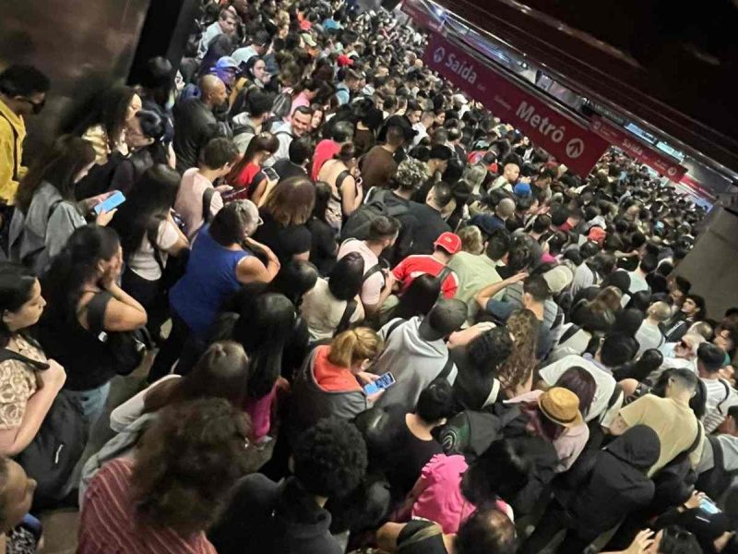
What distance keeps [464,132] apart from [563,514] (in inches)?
329

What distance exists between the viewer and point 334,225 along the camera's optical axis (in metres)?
5.51

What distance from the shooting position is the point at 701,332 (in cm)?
635

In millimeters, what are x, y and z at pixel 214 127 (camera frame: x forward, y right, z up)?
(4964, -1156, 1116)

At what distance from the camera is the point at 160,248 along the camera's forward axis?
12.4ft

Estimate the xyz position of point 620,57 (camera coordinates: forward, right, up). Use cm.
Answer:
(137, 53, 46)

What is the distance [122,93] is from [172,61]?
189cm

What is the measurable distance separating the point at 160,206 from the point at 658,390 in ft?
11.4

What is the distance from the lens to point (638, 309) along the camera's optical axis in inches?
248

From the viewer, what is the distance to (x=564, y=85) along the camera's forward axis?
2.27m

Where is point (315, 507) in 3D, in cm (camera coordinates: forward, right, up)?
(225, -18, -78)

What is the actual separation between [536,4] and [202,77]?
4566 millimetres

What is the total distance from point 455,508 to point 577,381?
1.45m

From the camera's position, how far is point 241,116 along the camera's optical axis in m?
5.87

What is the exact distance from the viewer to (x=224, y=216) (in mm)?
3566

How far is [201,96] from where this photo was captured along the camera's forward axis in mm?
5636

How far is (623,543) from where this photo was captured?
4739mm

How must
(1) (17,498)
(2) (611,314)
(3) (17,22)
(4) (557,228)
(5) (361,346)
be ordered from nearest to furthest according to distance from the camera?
(1) (17,498) < (5) (361,346) < (3) (17,22) < (2) (611,314) < (4) (557,228)

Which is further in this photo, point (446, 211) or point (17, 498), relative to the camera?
point (446, 211)

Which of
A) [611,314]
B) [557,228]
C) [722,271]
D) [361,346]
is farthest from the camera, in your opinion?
[722,271]

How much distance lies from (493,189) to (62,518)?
6226 mm

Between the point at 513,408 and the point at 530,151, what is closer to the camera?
the point at 513,408
